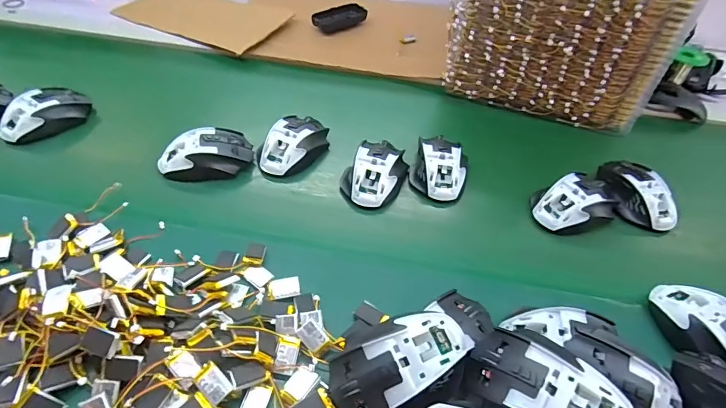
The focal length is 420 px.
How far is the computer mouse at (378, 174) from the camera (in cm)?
54.7
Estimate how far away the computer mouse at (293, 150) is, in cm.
57.7
